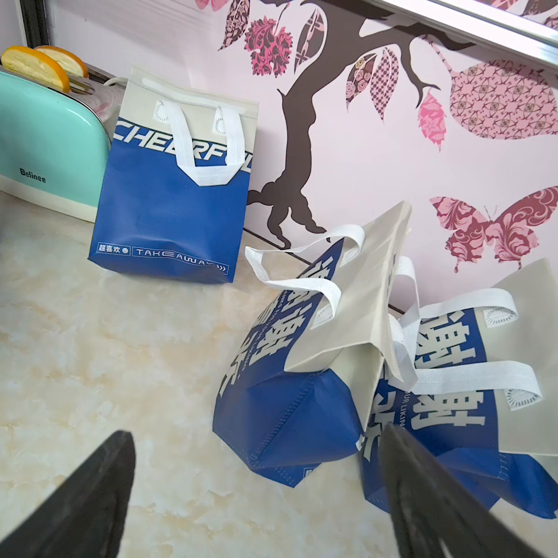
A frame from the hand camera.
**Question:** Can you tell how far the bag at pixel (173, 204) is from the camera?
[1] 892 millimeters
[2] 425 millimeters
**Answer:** 2

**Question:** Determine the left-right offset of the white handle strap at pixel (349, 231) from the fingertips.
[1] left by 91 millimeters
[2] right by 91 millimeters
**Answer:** 2

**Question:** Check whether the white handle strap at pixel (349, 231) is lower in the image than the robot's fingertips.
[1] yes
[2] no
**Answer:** 2

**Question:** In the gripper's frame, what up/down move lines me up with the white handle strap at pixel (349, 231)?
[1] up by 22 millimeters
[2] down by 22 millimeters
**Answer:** 2

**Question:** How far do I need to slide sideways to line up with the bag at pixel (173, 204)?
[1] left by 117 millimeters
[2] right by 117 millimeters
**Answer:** 1

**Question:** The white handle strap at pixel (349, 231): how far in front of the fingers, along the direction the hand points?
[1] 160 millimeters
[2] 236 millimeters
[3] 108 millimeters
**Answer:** 2

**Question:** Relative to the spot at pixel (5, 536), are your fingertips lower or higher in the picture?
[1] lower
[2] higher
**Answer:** 2

